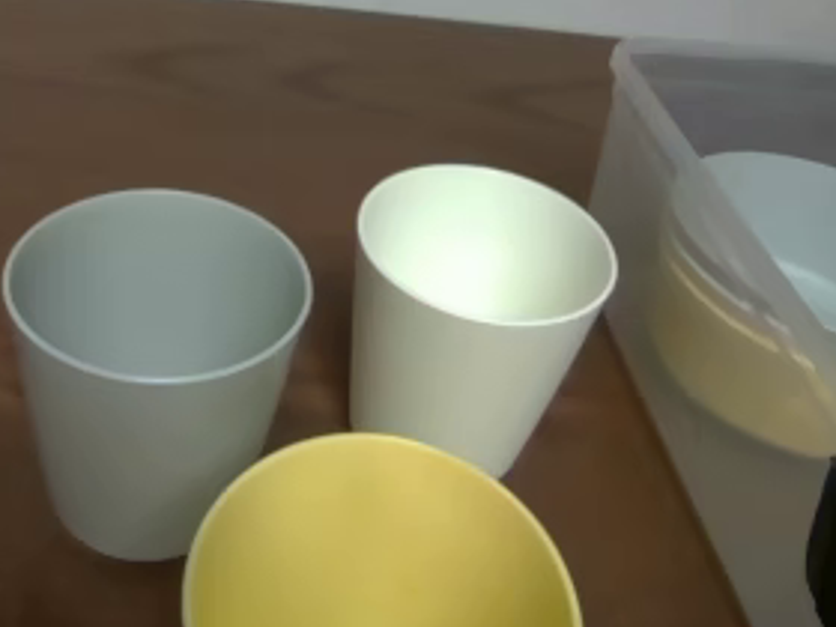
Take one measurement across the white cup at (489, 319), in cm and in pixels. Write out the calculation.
Real span ≈ 6.4 cm
Opposite edges: (357, 276), (578, 349)
Apparent span = √((578 - 357)² + (349 - 276)²) = 233 px
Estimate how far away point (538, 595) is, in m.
0.197
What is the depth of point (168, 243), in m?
0.283
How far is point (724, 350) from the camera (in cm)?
29.7
